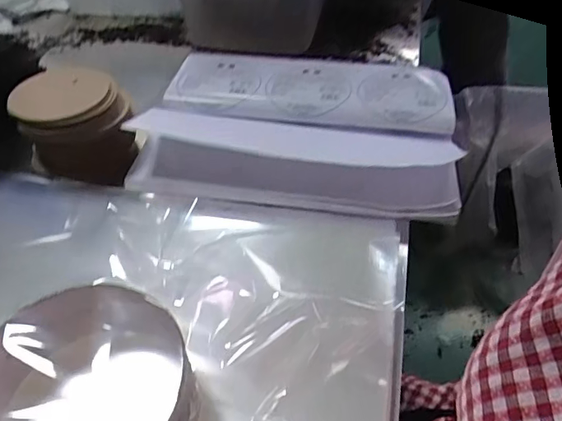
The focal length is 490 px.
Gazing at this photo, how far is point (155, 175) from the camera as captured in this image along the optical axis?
0.70m

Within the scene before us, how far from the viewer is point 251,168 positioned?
2.171 ft

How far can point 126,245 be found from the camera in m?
0.62

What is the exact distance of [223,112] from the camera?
2.589ft

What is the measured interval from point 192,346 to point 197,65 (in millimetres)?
558

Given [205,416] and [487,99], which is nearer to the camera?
[205,416]

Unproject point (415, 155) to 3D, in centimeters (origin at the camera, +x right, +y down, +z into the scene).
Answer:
(18.5, -7.5, 67.2)

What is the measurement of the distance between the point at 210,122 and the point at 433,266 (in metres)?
0.83

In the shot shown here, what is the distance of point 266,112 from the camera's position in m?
0.80

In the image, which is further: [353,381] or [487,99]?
[487,99]

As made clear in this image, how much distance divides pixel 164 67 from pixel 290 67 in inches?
8.81

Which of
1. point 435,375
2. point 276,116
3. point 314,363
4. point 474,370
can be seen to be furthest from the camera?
point 435,375

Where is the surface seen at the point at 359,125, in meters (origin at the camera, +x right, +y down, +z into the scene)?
(0.125, -0.136, 0.780)

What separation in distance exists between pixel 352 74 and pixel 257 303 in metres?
0.50

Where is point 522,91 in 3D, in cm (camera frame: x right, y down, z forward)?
(67.0, -33.0, 136.0)

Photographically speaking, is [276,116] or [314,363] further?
[276,116]

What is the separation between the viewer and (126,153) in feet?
2.39

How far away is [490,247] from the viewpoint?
4.428 ft

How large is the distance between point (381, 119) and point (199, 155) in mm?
307

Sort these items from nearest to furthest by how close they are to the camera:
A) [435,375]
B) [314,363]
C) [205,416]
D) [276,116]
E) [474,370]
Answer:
1. [474,370]
2. [205,416]
3. [314,363]
4. [276,116]
5. [435,375]

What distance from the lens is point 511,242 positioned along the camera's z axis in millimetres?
1341

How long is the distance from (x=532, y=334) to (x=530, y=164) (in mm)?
1113

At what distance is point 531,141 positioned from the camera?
1320 mm
